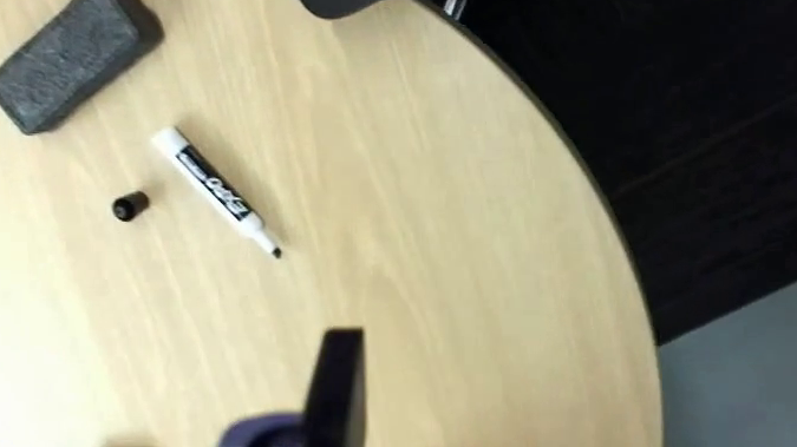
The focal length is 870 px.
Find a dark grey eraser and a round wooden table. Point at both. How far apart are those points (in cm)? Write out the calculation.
Dark grey eraser: at (74, 56), depth ≈ 58.8 cm
Round wooden table: at (450, 191), depth ≈ 59.2 cm
Difference in the image plane ≈ 27.1 cm
Depth difference = 59.2 - 58.8 = 0.4 cm
Straight-line distance = sqrt(difference in the image plane^2 + depth difference^2) = sqrt(27.1^2 + 0.4^2) = 27.1 cm
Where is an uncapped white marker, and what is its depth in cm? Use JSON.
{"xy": [217, 191], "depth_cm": 61.2}
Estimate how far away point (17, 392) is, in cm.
72.1
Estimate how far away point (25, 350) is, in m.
0.705
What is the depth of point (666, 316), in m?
1.290
